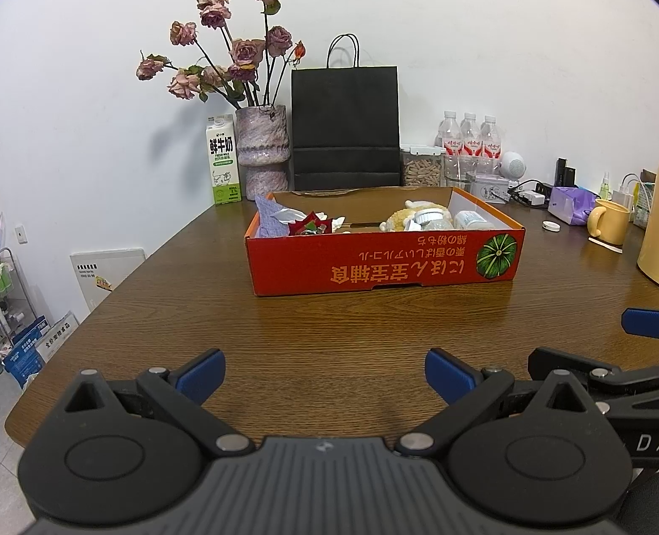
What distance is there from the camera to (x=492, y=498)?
0.04 m

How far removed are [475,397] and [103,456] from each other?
9.2cm

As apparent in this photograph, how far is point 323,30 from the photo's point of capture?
0.67 metres

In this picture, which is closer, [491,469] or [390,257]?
[491,469]

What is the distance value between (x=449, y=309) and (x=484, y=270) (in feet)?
0.27

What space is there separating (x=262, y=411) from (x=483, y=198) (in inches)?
28.96

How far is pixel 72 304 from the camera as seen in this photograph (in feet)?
3.62

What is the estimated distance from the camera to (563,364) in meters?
0.10

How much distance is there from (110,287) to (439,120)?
1.30 meters

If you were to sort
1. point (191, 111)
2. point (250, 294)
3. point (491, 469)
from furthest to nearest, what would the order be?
1. point (191, 111)
2. point (250, 294)
3. point (491, 469)

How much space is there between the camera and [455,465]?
0.159 ft

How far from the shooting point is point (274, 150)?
71.9 cm

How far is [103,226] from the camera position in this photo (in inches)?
36.91

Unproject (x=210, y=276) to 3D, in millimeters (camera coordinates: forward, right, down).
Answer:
(411, -163, 12)

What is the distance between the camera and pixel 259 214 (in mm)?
395

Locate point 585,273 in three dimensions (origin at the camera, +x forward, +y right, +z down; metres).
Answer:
(0.368, 0.396, 0.008)

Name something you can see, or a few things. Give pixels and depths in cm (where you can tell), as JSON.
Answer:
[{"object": "red cardboard box", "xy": [383, 263], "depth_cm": 33.9}, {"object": "black paper bag", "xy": [345, 126], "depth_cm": 69.4}, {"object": "milk carton", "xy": [222, 160], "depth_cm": 74.6}, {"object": "yellow plush toy", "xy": [402, 217]}, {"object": "brown tabletop", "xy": [328, 328], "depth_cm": 30.0}, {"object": "red flower", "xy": [307, 225], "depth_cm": 33.2}]

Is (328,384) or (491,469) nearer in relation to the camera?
(491,469)
